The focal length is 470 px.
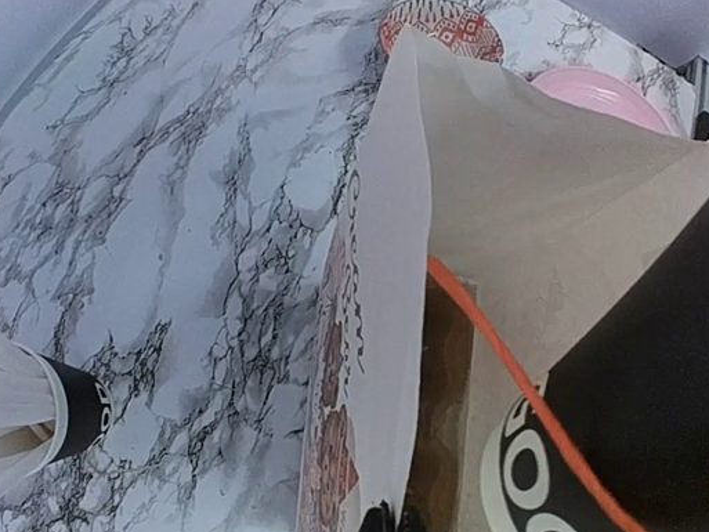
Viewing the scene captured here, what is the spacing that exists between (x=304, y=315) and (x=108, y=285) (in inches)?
6.97

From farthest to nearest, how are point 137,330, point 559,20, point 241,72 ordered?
point 559,20 > point 241,72 > point 137,330

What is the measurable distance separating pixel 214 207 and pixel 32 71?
0.323 m

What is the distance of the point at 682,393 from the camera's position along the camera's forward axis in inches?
2.35

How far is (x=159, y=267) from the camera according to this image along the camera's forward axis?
1.234 feet

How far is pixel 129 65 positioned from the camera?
435mm

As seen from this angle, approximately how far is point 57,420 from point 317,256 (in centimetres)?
23.5

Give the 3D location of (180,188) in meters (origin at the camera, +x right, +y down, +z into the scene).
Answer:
(-0.156, -0.070, 0.397)

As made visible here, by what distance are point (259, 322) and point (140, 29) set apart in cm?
36.6

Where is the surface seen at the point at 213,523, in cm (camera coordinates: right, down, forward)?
(-11.5, 20.1, 32.0)

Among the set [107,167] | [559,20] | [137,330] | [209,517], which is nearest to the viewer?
[209,517]

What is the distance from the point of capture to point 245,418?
34.6 centimetres

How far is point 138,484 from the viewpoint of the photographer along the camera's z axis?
1.067ft

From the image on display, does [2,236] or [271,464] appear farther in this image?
[2,236]

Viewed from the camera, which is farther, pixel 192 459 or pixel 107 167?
pixel 107 167

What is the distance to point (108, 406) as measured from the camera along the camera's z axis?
32.3cm

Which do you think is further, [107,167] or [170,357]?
[107,167]

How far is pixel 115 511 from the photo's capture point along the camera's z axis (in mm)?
317

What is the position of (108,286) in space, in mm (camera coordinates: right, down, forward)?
(-215, 16, 369)

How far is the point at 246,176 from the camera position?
0.402m

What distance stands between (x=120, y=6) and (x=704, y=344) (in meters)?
0.623

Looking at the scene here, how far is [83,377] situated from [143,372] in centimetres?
5.6

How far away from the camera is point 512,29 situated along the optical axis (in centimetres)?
46.9
